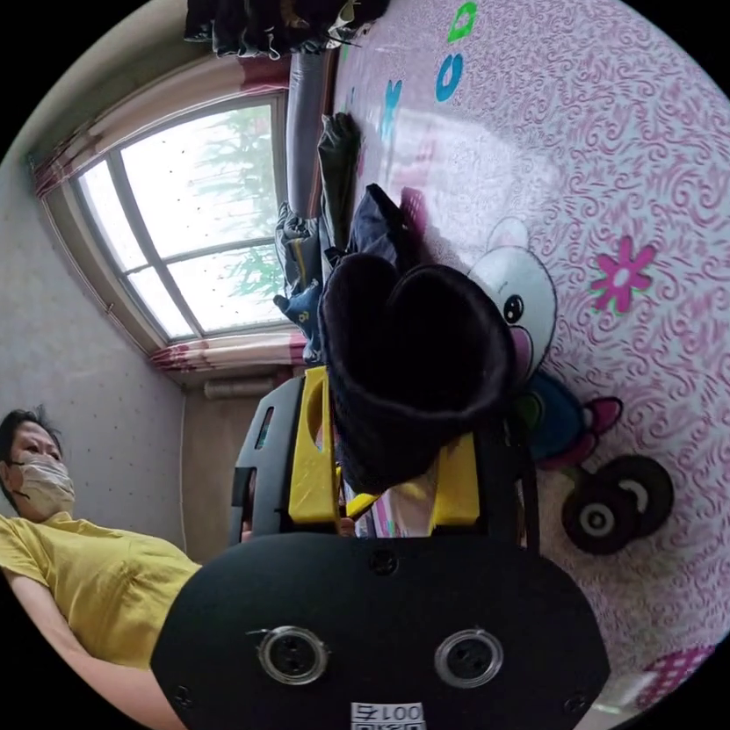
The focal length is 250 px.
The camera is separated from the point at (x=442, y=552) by 4.4 centimetres.
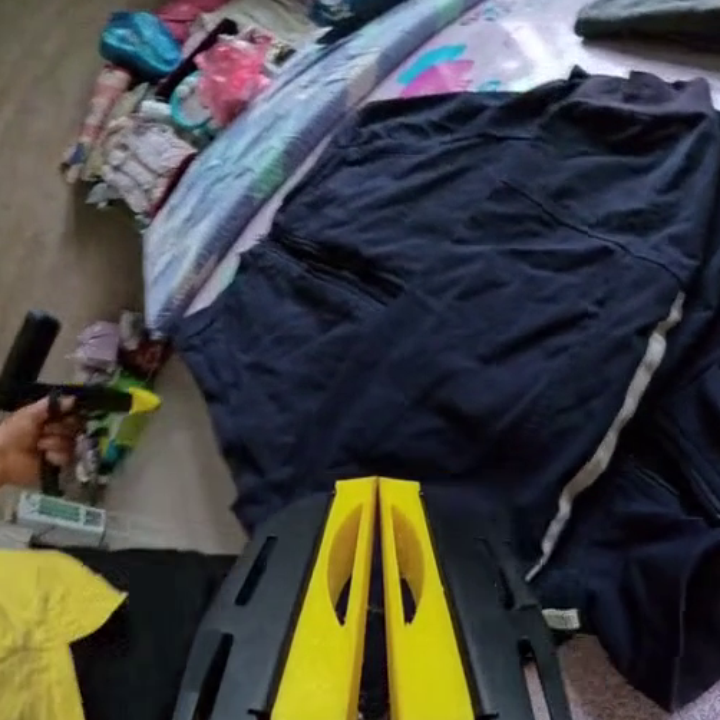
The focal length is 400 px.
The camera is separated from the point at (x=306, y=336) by 51.2 centimetres.
